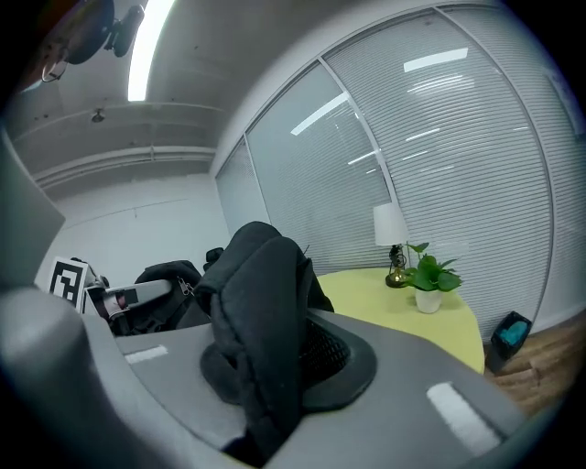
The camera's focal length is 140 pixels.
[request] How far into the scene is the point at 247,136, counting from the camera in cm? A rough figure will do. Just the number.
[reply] 139
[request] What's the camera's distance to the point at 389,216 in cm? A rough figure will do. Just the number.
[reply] 51
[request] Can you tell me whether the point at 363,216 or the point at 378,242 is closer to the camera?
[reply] point at 378,242
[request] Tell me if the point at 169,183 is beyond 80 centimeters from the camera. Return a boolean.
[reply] true
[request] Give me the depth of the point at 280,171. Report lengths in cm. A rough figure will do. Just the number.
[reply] 119
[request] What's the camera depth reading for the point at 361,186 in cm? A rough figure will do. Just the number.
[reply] 80
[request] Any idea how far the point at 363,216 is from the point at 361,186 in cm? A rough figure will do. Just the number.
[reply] 19
